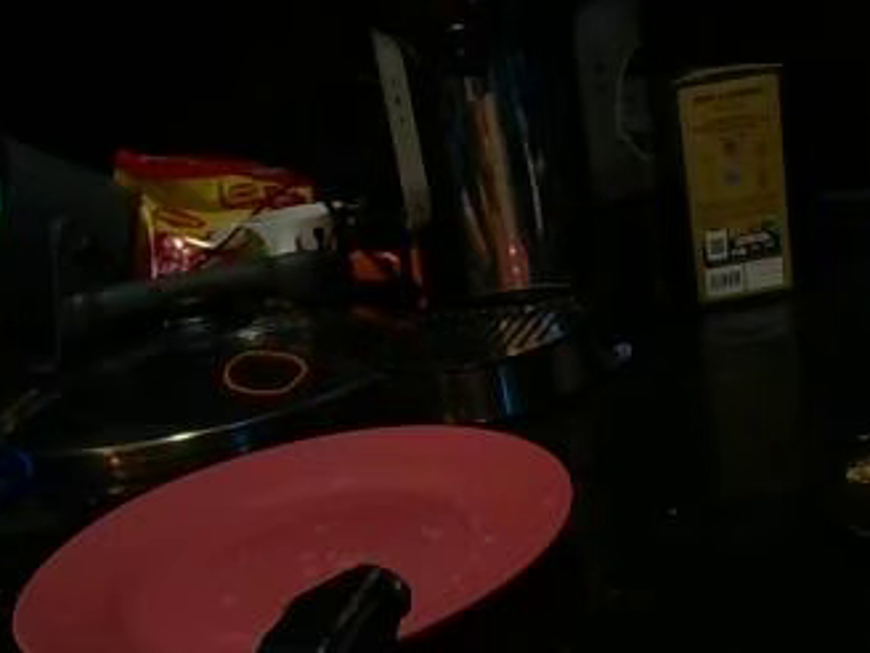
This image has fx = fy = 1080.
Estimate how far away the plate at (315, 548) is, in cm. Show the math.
Actual size ≈ 20.7 cm
Edge pixels: (14, 631), (569, 480)
Size in the image = sqrt((569 - 14)^2 + (631 - 480)^2) = 575 px
Distance = focal length * actual size / size in the image = 1080 * 20.7 / 575 = 38.9 cm
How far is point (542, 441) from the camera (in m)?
0.53
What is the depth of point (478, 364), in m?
0.57
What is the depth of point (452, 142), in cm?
60.8
